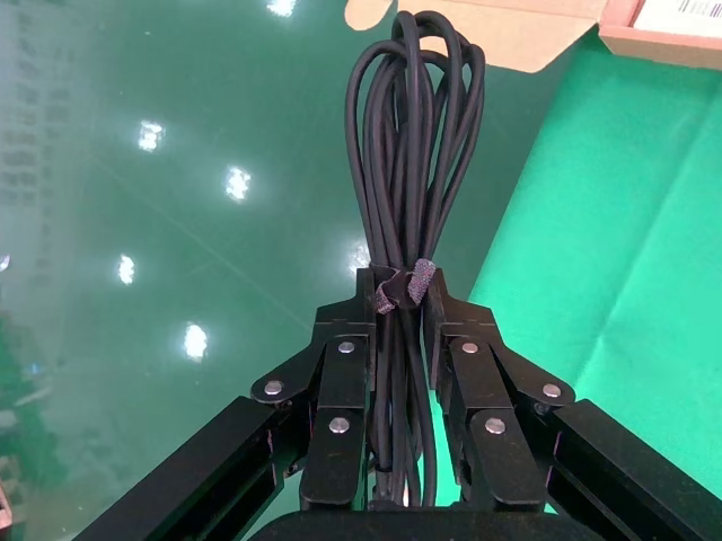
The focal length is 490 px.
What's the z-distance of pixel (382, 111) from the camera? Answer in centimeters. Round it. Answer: 16 cm
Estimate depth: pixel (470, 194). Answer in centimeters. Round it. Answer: 46 cm
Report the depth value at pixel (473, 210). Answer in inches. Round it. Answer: 18 in
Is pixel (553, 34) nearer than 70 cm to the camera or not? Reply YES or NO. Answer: YES
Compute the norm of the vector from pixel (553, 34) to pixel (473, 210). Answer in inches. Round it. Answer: 6 in
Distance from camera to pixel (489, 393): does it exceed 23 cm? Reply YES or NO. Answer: NO
